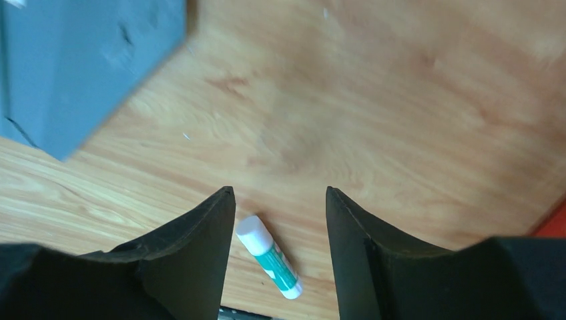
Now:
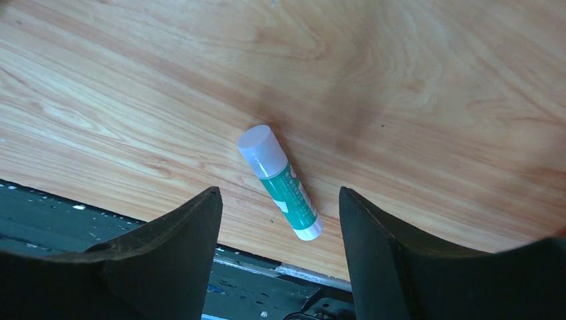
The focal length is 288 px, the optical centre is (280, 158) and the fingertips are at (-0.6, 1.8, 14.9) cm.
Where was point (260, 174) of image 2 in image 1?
[252, 251]
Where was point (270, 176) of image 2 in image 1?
[260, 254]
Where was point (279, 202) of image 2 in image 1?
[267, 270]
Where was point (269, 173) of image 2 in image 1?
[259, 251]
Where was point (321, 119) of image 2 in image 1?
[295, 209]
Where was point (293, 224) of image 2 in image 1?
[279, 286]
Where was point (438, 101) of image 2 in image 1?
[375, 193]
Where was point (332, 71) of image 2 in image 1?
[300, 179]
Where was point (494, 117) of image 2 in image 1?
[414, 202]
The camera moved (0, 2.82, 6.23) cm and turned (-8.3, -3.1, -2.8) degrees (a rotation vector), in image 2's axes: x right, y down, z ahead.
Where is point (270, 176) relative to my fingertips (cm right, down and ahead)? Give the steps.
Same point in image 1: (260, 254)
Lens distortion: small
Without the rotation = (260, 254) rotated by (8.3, 3.1, 2.8) degrees = (273, 209)
Disparity in y = 209 − 176 = 33 px
Pixels from centre = 209 − 158 = 51 px
Depth = (focal length × move down − pixels from centre × move ahead) ÷ disparity = (288 × 2.82 − 51 × 6.23) ÷ 33 = (812.16 − 317.73) ÷ 33 = 494.43 ÷ 33 = 15.0 cm
Right of the camera = (x − centre x) × depth ÷ focal length = (270 − 280) × 15.0 ÷ 288 = -0.5 cm
Down from the camera = (y − centre y) × depth ÷ focal length = (176 − 158) × 15.0 ÷ 288 = 0.9 cm
Offset = (right, down, depth) − fingertips = (-0.5, 0.9, 15.0) − (-0.6, 1.8, 14.9) = (0.1, -0.9, 0.1) cm
If I closed now, would that point be between the fingertips? maybe
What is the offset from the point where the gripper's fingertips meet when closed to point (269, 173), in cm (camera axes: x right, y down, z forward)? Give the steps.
Same point in image 1: (259, 251)
Lens distortion: small
Without the rotation = (259, 251) rotated by (8.3, 3.1, 2.8) degrees = (272, 206)
Disparity in y = 206 − 173 = 33 px
Pixels from centre = 206 − 158 = 48 px
Depth = (focal length × move down − pixels from centre × move ahead) ÷ disparity = (288 × 2.82 − 48 × 6.23) ÷ 33 = (812.16 − 299.04) ÷ 33 = 513.12 ÷ 33 = 15.5 cm
Right of the camera = (x − centre x) × depth ÷ focal length = (269 − 280) × 15.5 ÷ 288 = -0.6 cm
Down from the camera = (y − centre y) × depth ÷ focal length = (173 − 158) × 15.5 ÷ 288 = 0.8 cm
Offset = (right, down, depth) − fingertips = (-0.6, 0.8, 15.5) − (-0.6, 1.8, 14.9) = (0.0, -1.0, 0.6) cm
If I closed now, would that point be between the fingertips? maybe
